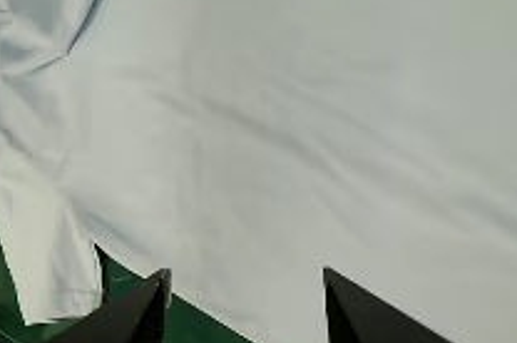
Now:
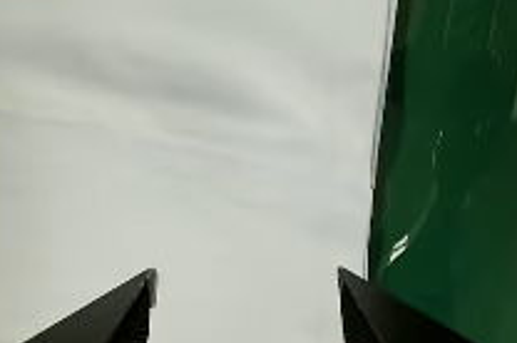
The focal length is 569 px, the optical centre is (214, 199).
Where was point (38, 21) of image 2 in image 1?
[294, 54]
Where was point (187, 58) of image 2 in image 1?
[439, 101]
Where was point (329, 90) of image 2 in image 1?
out of view
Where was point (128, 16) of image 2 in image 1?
[384, 55]
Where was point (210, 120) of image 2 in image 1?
[452, 166]
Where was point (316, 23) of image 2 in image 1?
out of view
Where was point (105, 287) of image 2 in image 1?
[305, 316]
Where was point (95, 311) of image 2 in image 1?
on the gripper
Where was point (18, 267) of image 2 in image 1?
[226, 280]
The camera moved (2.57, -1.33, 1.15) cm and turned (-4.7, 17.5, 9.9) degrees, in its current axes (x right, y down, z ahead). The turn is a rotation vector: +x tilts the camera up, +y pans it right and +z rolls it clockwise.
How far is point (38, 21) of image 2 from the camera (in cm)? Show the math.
Same point in image 1: (294, 54)
Lens distortion: small
With the camera's turn undone = (294, 54) rotated by (4.7, -17.5, -9.9) degrees = (88, 4)
Disparity in x = 88 − 38 = 50 px
Pixels from centre = 88 − 214 = -126 px
Depth = (focal length × move right − pixels from centre × move ahead) ÷ disparity = (569 × 2.57 − (-126) × 1.15) ÷ 50 = (1462.33 − (-144.9)) ÷ 50 = 1607.23 ÷ 50 = 32.1 cm
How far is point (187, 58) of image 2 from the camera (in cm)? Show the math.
Same point in image 1: (439, 101)
Lens distortion: small
With the camera's turn undone = (439, 101) rotated by (4.7, -17.5, -9.9) degrees = (235, 39)
Disparity in x = 235 − 187 = 48 px
Pixels from centre = 235 − 214 = 21 px
Depth = (focal length × move right − pixels from centre × move ahead) ÷ disparity = (569 × 2.57 − 21 × 1.15) ÷ 48 = (1462.33 − 24.15) ÷ 48 = 1438.18 ÷ 48 = 30.0 cm
